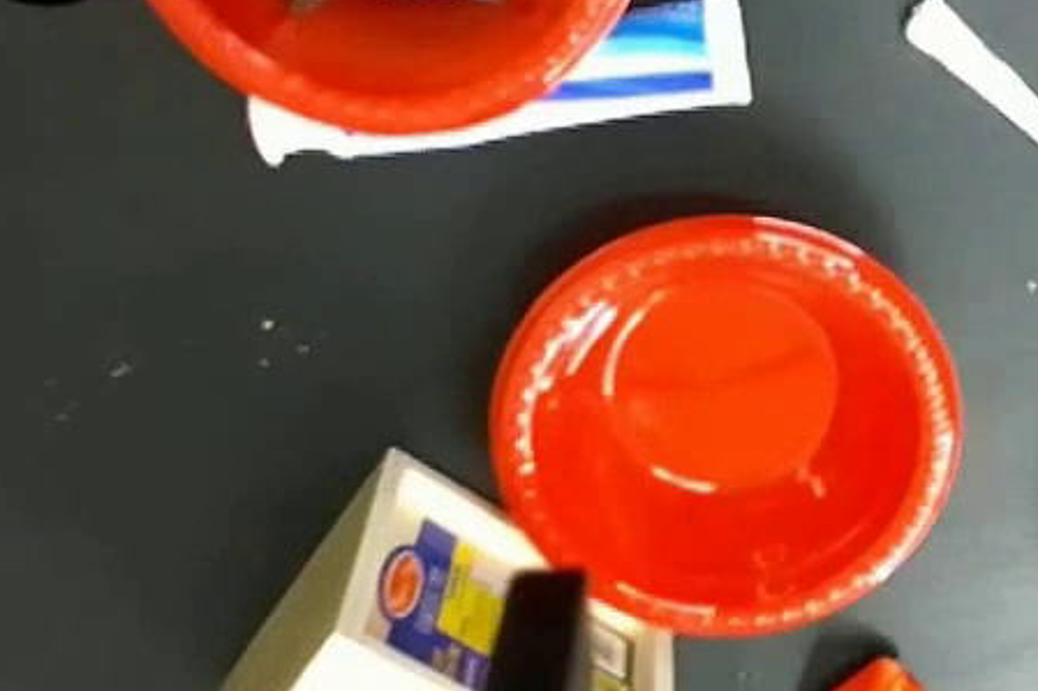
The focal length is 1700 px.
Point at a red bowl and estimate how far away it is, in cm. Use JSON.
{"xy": [724, 389], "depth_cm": 68.4}
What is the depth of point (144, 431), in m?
0.683
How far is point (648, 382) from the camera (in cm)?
68.0
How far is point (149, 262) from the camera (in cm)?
65.2
